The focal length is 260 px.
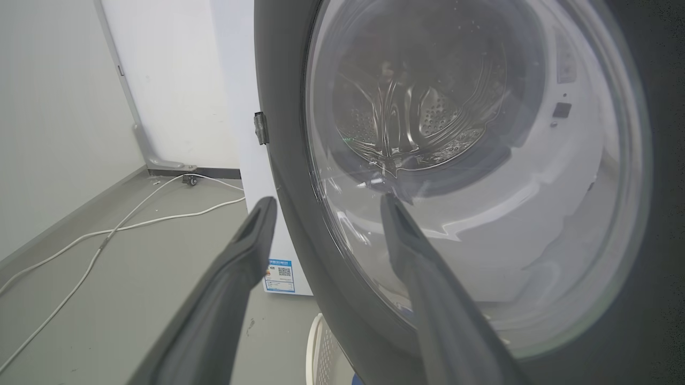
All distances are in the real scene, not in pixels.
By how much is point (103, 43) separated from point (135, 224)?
2.114ft

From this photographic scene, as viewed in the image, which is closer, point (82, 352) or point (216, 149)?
point (82, 352)

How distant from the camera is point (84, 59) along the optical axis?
809 millimetres

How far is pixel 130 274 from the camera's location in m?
0.715

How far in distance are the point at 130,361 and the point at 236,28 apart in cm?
66.8

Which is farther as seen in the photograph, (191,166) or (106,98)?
(191,166)

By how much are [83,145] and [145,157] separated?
263mm

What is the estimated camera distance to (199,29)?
0.858 meters

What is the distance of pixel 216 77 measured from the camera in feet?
3.061

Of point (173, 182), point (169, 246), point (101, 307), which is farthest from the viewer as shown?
point (173, 182)

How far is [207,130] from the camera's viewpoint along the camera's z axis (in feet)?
3.452

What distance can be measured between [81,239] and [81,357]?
478 millimetres

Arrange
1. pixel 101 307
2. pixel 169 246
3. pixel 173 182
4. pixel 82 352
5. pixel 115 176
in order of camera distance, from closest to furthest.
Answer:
pixel 82 352 < pixel 101 307 < pixel 169 246 < pixel 115 176 < pixel 173 182

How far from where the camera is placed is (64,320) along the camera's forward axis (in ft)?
1.923

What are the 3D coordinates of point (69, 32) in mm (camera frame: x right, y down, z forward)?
(-837, -472, 746)

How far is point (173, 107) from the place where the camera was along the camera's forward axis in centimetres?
100.9

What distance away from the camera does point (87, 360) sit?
51.1cm

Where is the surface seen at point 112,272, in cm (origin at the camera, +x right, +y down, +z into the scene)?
(-64.7, 25.0, 71.6)

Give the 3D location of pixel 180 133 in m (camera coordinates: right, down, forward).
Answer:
(-0.663, -0.210, 1.068)

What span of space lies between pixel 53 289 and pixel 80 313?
0.489ft

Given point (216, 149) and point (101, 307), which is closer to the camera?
point (101, 307)

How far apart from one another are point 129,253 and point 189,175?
0.423m

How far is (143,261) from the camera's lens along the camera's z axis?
2.480ft
